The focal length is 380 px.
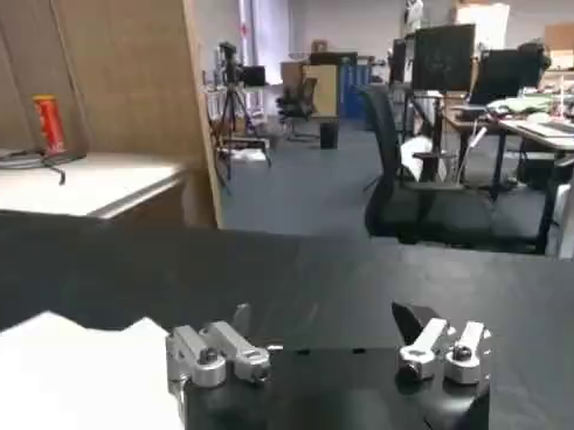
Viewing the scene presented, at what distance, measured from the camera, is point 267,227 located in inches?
108.29

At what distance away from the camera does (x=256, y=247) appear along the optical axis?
0.64 metres

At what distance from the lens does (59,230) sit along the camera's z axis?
0.76 metres

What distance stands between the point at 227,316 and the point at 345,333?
144 mm

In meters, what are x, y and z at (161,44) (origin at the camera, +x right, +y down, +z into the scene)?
(-0.455, -0.620, 1.415)

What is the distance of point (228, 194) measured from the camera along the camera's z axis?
11.488 ft

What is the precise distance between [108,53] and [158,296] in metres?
1.33

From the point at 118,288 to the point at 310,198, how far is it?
2833 mm

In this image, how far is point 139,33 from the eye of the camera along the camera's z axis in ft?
4.68

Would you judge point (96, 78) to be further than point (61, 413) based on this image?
Yes

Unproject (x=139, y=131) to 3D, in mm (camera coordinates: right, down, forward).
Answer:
(-587, -333, 1554)

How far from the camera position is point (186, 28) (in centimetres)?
104.2

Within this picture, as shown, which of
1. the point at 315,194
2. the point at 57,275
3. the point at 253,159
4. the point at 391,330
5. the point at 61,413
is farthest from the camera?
the point at 253,159

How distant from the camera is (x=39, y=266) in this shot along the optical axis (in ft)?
2.01

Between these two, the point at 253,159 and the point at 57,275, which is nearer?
the point at 57,275

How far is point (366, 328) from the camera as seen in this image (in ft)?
1.39

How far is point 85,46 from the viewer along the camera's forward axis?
1.52 meters

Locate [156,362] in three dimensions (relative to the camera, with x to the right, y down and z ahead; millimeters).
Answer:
(-128, 145, 377)

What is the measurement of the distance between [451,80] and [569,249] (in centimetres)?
116.9

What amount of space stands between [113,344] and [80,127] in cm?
151.7

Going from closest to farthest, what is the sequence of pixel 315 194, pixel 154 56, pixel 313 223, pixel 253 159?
1. pixel 154 56
2. pixel 313 223
3. pixel 315 194
4. pixel 253 159

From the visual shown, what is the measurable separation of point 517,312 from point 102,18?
164.2 cm

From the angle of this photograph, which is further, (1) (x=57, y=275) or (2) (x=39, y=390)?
(1) (x=57, y=275)
